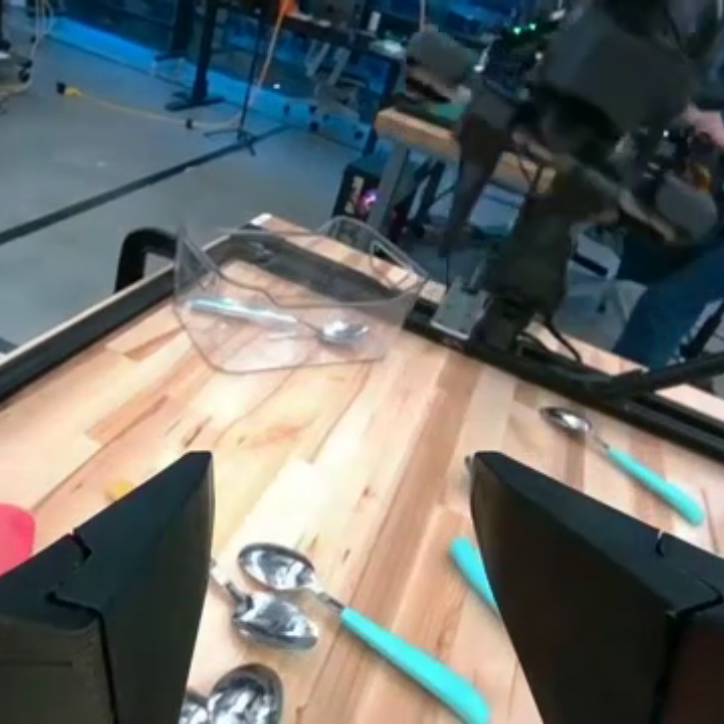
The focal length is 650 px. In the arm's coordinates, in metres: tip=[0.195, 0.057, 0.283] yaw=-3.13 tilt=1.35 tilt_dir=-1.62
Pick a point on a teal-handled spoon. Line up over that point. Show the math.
Teal-handled spoon: pixel (274, 564)
Where the gripper would land: below the picture
Offset right in the picture ≈ 0.058 m
Offset up in the picture ≈ 0.235 m
Picture right, in the arm's axes = (cos(yaw), sin(yaw)) = (cos(-3.13), sin(-3.13)) = (-1.000, -0.012)
Picture up, in the arm's axes = (-sin(yaw), cos(yaw)) = (0.012, -1.000)
Move = offset right × picture right + offset up × picture up = 0.058 × (-1.000, -0.012) + 0.235 × (0.012, -1.000) = (-0.055, -0.236) m
Goal = tip + move = (0.195, 0.057) + (-0.055, -0.236) = (0.140, -0.179) m
Length of the move = √((-0.055)² + (-0.236)²) = 0.242 m
Lined up before the move (within 0.02 m)? 0.242 ≥ 0.02, so no
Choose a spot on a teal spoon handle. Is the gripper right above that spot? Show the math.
Teal spoon handle: pixel (423, 666)
Where the gripper would land: below the picture
Offset right in the picture ≈ 0.158 m
Offset up in the picture ≈ 0.167 m
Picture right, in the arm's axes = (cos(yaw), sin(yaw)) = (cos(-3.13), sin(-3.13)) = (-1.000, -0.012)
Picture up, in the arm's axes = (-sin(yaw), cos(yaw)) = (0.012, -1.000)
Move = offset right × picture right + offset up × picture up = 0.158 × (-1.000, -0.012) + 0.167 × (0.012, -1.000) = (-0.156, -0.169) m
Goal = tip + move = (0.195, 0.057) + (-0.156, -0.169) = (0.039, -0.112) m
Length of the move = √((-0.156)² + (-0.169)²) = 0.230 m
Lined up (within 0.02 m)? 0.230 ≥ 0.02, so no
